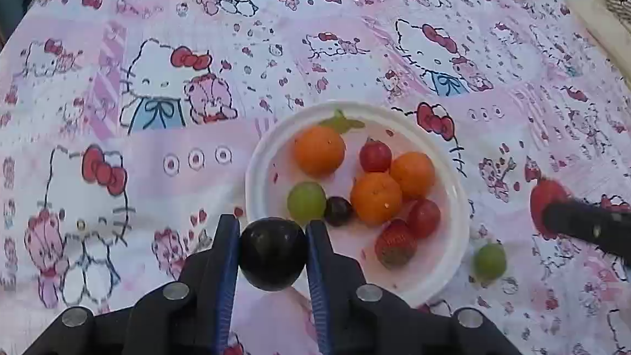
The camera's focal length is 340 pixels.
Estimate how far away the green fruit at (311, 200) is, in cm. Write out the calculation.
True size ≈ 3.2 cm
Edge pixels: (287, 208), (325, 196)
Apparent size = √((325 - 287)² + (208 - 196)²) = 40 px
Depth = focal length · true size / apparent size = 340 · 3.2 / 40 = 27.2 cm
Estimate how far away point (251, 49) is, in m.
0.364
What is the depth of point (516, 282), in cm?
22.9
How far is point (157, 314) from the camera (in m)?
0.070
